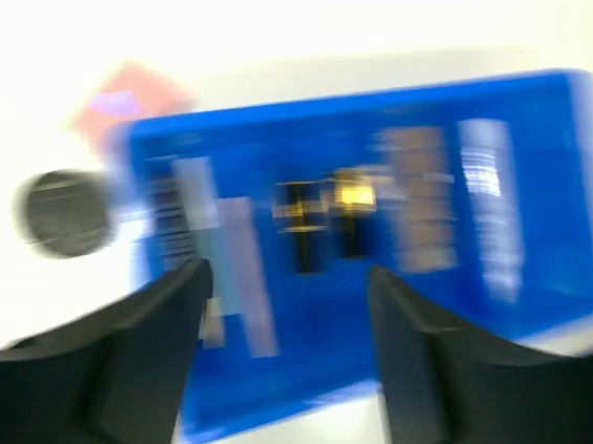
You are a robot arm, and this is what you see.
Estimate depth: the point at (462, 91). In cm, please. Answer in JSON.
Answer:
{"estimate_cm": 28.3}
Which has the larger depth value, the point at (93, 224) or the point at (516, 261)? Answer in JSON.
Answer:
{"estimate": "point at (516, 261)"}
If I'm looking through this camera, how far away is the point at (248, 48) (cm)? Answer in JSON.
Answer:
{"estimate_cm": 33.2}
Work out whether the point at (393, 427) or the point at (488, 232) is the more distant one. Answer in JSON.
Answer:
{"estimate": "point at (488, 232)"}
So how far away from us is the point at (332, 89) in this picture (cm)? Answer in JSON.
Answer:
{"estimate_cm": 34.9}
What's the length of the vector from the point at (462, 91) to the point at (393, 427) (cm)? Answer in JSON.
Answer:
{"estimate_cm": 24.4}
